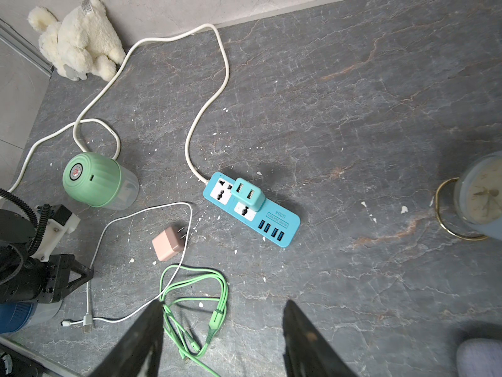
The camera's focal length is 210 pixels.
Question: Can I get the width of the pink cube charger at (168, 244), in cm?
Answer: roughly 4.9 cm

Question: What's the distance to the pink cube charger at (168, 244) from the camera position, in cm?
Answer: roughly 35.9 cm

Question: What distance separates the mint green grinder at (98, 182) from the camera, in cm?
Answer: roughly 34.9 cm

